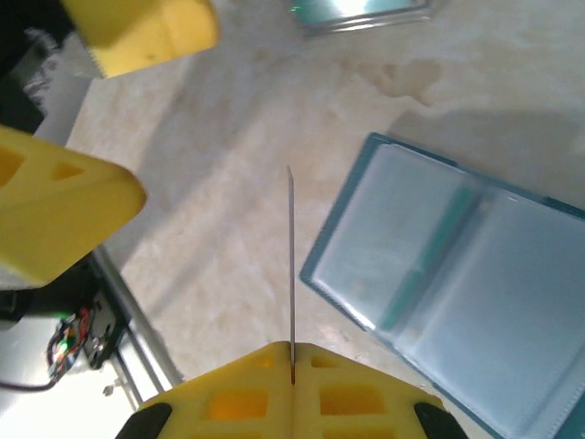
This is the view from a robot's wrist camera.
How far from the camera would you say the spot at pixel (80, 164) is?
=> about 0.085 m
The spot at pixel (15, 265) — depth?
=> about 0.085 m
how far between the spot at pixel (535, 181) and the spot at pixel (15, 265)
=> about 0.201 m
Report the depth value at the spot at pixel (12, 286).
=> about 0.097 m
